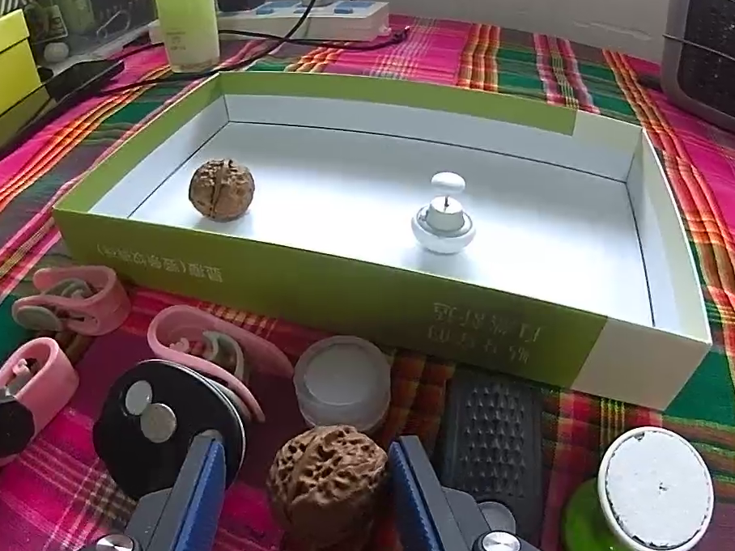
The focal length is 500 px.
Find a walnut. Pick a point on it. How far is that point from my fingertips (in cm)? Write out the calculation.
Where the fingertips would meet: at (304, 464), depth: about 12.9 cm
Walnut: at (222, 190), depth: about 20.4 cm
Ahead = object depth - fingertip depth = 20.4 - 12.9 = 7.5 cm
Right of the fingertips: about -3.4 cm
Down from the fingertips: about -9.4 cm
Straight-line distance = sqrt(ahead^2 + right^2 + down^2) = sqrt(7.5^2 + (-3.4)^2 + (-9.4)^2) = 12.5 cm
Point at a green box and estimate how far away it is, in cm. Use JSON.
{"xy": [329, 290], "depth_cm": 15.4}
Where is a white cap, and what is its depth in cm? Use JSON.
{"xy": [342, 383], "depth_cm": 13.6}
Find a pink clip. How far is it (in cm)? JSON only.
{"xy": [38, 379], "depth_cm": 14.8}
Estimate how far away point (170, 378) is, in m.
0.137
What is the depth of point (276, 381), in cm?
16.0
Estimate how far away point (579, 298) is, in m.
0.168
